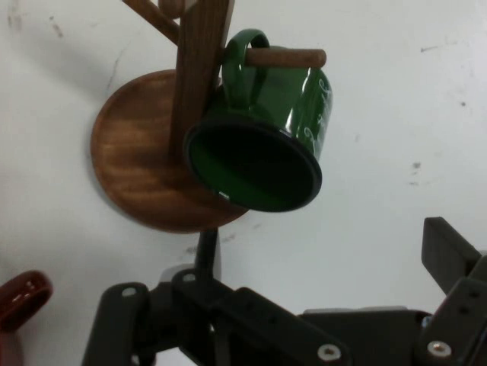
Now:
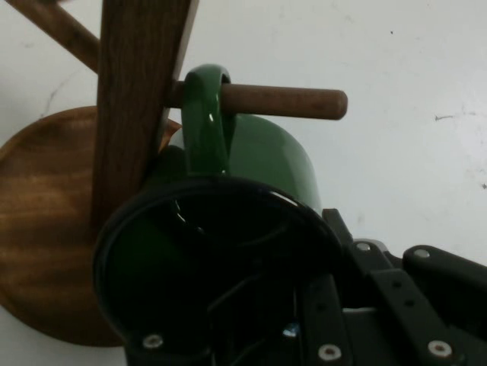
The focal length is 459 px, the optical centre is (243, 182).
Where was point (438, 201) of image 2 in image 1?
[424, 118]
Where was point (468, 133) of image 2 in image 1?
[451, 61]
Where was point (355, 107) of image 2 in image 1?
[353, 49]
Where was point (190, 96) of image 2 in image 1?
[229, 55]
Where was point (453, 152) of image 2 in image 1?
[437, 77]
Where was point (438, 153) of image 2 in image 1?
[424, 80]
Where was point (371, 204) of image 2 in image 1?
[368, 125]
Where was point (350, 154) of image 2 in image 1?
[349, 88]
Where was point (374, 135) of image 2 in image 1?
[369, 70]
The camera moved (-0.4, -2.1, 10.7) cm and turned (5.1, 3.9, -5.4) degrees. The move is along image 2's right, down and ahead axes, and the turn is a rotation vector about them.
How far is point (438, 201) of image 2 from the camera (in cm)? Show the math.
In image 1: (424, 118)
Lens distortion: small
Corrected for the turn = (424, 118) rotated by (-5.1, -3.9, 5.4) degrees = (391, 176)
Shift in x = 391 − 438 = -47 px
Pixels from centre = 391 − 243 = 148 px
Depth = (focal length × move right − pixels from centre × move ahead) ÷ shift = (459 × (-0.4) − 148 × 10.7) ÷ (-47) = (-183.6 − 1583.6) ÷ (-47) = -1767.2 ÷ (-47) = 37.6 cm
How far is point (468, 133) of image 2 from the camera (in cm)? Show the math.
In image 1: (451, 61)
Lens distortion: small
Corrected for the turn = (451, 61) rotated by (-5.1, -3.9, 5.4) degrees = (419, 124)
Shift in x = 419 − 468 = -49 px
Pixels from centre = 419 − 243 = 176 px
Depth = (focal length × move right − pixels from centre × move ahead) ÷ shift = (459 × (-0.4) − 176 × 10.7) ÷ (-49) = (-183.6 − 1883.2) ÷ (-49) = -2066.8 ÷ (-49) = 42.2 cm
